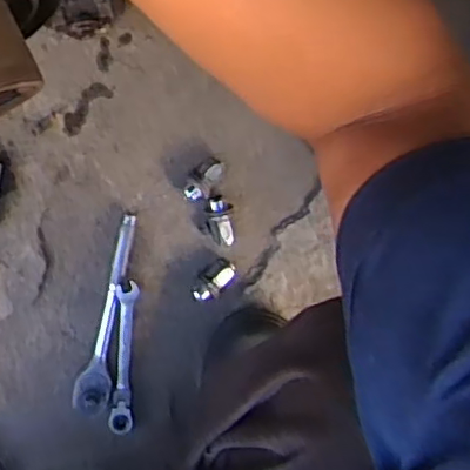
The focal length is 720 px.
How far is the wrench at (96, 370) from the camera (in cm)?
68.9
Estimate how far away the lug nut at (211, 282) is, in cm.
68.9
